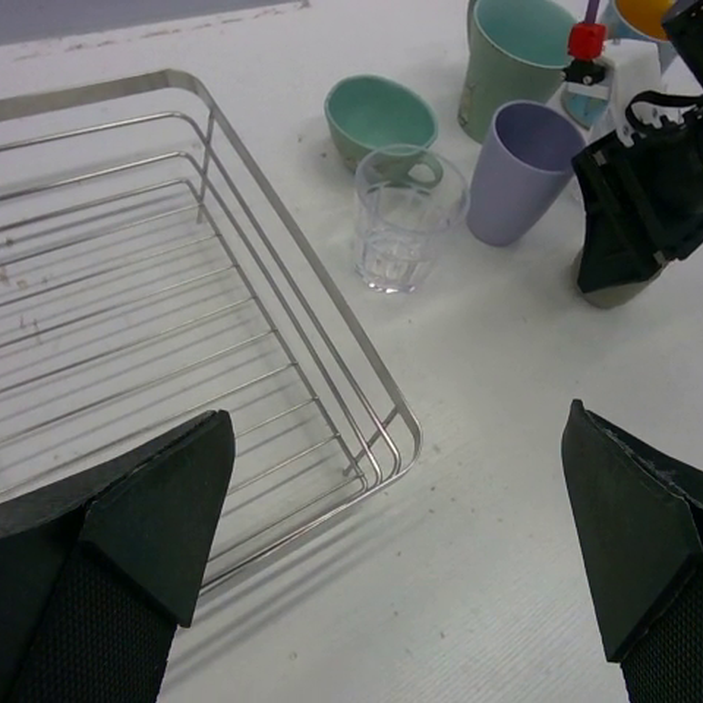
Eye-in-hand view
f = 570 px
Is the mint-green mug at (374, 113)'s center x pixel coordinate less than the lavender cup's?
Yes.
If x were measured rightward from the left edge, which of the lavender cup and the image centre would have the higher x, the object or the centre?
The object.
